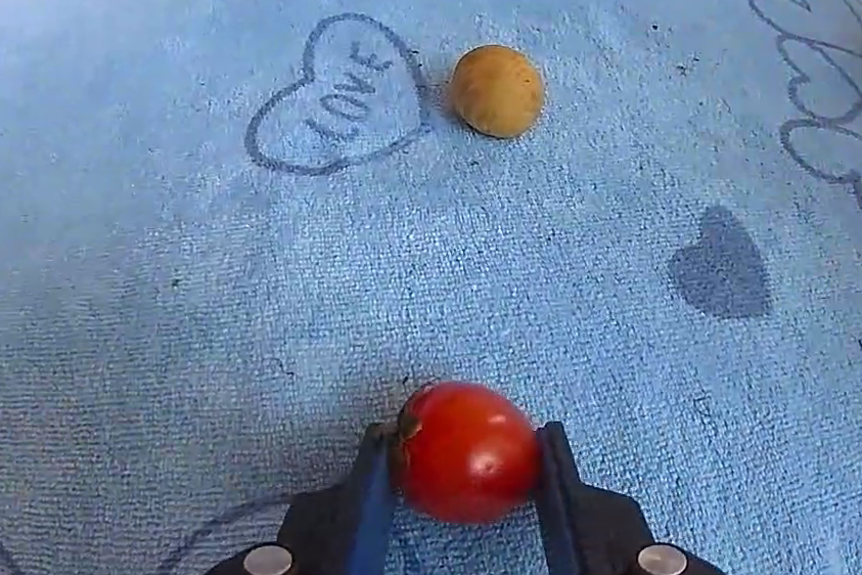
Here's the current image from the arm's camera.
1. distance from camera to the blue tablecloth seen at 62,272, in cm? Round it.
15
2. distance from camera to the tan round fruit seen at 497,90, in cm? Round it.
17
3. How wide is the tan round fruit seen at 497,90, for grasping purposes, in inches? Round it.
1
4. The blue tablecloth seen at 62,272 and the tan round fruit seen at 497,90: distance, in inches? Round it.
5
